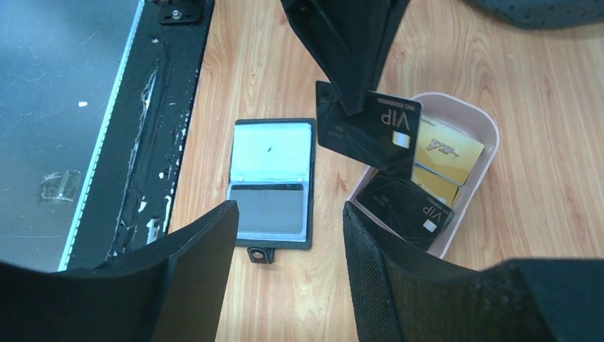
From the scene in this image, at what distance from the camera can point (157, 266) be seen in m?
0.073

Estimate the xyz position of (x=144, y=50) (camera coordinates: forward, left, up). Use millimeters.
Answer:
(461, 234, 179)

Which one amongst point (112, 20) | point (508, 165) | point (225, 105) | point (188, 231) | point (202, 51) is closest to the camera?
point (188, 231)

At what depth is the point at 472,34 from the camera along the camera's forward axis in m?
0.395

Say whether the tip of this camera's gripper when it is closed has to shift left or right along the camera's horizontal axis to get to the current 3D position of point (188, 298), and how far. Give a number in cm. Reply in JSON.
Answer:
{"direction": "left", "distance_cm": 2.6}

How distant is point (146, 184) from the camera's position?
1.280 ft

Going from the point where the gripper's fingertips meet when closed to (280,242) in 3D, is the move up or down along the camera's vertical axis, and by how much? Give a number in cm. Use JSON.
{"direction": "down", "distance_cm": 6.0}

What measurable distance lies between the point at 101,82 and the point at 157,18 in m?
0.133

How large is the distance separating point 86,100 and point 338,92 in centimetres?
42.1

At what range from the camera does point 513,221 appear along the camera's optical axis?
0.315 metres

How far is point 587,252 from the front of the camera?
0.297m

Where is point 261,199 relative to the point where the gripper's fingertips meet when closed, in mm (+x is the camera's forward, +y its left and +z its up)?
(200, 38, -15)

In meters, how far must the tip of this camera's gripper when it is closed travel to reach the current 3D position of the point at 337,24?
0.111

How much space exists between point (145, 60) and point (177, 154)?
0.170 meters

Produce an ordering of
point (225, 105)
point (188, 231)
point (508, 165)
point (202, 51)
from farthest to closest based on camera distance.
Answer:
1. point (202, 51)
2. point (225, 105)
3. point (508, 165)
4. point (188, 231)

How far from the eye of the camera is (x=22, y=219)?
39.5cm

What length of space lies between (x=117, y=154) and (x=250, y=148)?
188 millimetres

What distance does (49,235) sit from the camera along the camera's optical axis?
382mm

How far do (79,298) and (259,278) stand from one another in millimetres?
302

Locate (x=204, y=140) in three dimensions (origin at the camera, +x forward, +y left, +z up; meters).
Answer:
(0.399, 0.123, 0.037)

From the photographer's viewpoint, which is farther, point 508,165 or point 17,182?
point 17,182

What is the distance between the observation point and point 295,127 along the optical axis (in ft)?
1.218

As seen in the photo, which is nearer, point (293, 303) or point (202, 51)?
point (293, 303)

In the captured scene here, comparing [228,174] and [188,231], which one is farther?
[228,174]

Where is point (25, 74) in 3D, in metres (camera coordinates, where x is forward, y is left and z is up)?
(0.482, 0.434, 0.151)

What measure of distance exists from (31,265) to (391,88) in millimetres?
500

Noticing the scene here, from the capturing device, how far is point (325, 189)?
1.165 ft
